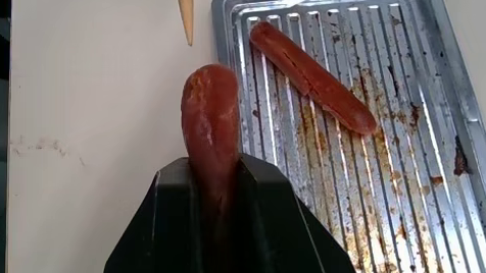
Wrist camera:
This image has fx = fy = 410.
Estimate the physical length of the sausage at column 314, row 83 from the picture. (in centimetres) A rough figure will do.
9
Can I get the width of the sausage at column 314, row 83, in centimetres? A rough figure will do.
2
From this vantage point, how far off is the sausage at column 314, row 83, in centimetres? A rough figure will do.
23
